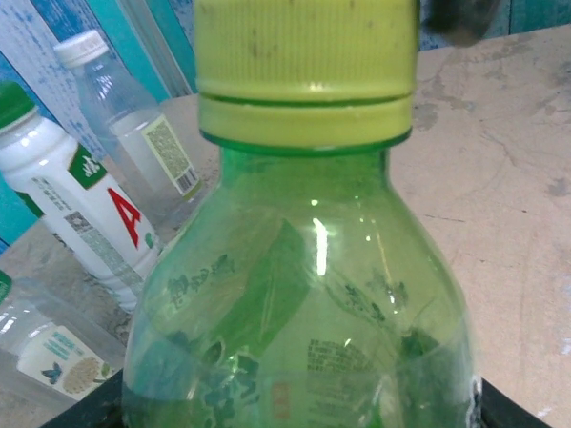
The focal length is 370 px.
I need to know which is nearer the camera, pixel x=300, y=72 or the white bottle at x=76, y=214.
pixel x=300, y=72
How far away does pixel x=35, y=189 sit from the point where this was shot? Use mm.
245 millimetres
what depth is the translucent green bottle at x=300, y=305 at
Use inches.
2.0 inches
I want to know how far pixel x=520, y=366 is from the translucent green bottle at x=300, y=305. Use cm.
21.6 centimetres
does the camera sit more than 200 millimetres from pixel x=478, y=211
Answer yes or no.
yes
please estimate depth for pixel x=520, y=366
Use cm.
20.6 centimetres
